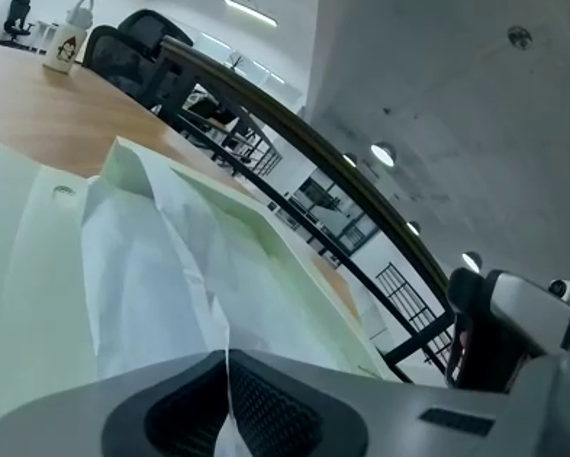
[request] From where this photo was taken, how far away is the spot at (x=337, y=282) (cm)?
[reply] 59.2 cm
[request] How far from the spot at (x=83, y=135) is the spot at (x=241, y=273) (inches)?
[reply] 11.3 in
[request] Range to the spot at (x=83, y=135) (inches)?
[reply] 8.1 in
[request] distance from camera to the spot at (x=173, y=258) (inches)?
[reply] 6.3 in
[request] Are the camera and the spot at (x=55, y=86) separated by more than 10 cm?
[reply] yes
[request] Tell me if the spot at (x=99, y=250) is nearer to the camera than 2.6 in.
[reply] no
